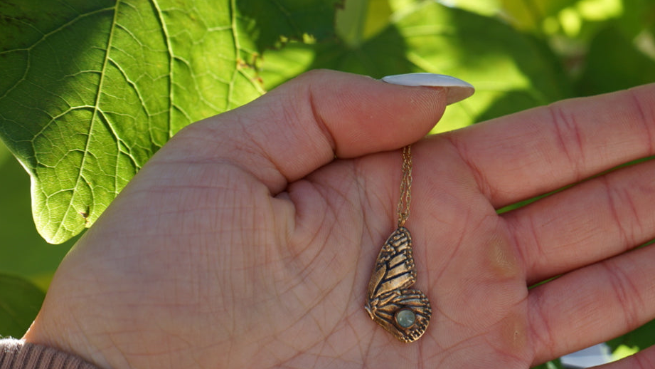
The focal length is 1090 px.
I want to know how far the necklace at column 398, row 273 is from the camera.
Depth: 10.1 in.
